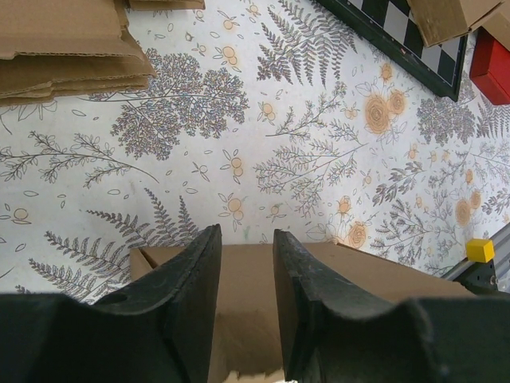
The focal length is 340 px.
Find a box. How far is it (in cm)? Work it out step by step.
Position in the image: (495, 67)
Edge pixels: (488, 99), (500, 43)
Size in pixels = sqrt((500 - 488)^2 + (99 - 43)^2) = 57 px
Real size: about 8.0 cm
Depth = focal length * real size / size in pixels = 340 * 8.0 / 57 = 47.7 cm
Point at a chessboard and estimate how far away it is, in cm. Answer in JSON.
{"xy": [380, 19], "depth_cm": 36.9}
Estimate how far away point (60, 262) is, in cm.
23.0
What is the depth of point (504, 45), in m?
0.497
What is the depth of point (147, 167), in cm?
26.0
